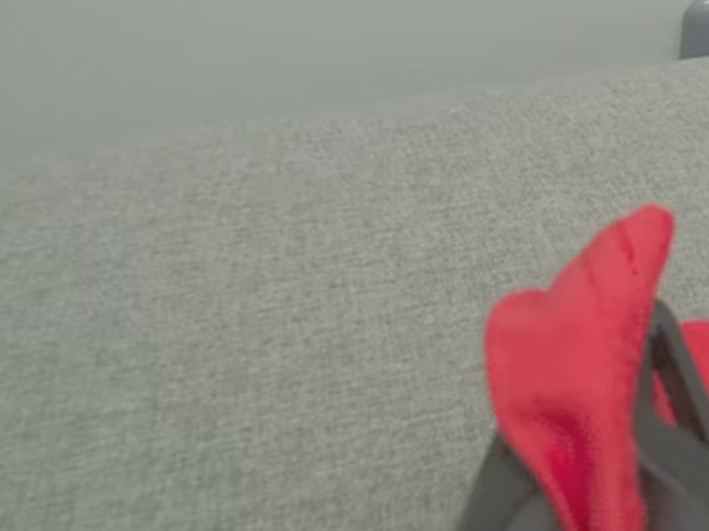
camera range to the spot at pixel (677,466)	7 centimetres
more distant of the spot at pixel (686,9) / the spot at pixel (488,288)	the spot at pixel (686,9)
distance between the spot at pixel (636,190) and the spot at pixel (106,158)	17 centimetres
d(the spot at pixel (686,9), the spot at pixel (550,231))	39 centimetres
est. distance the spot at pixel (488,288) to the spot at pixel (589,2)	39 centimetres
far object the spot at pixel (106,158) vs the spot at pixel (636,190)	the spot at pixel (106,158)
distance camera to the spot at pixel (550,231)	20 centimetres
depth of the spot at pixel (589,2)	52 centimetres
